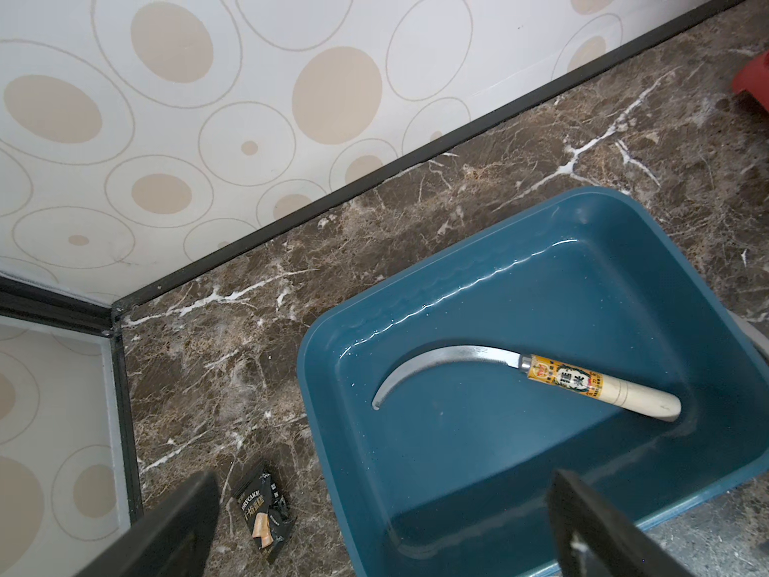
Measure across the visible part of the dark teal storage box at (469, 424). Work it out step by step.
True size ~ 35.1 cm
Opposite edges: (328, 490), (723, 306)
Apparent size = sqrt((723 - 328)**2 + (490 - 306)**2) = 436 px
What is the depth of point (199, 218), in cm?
42.9
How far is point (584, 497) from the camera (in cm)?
8.2
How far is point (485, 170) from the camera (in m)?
0.42
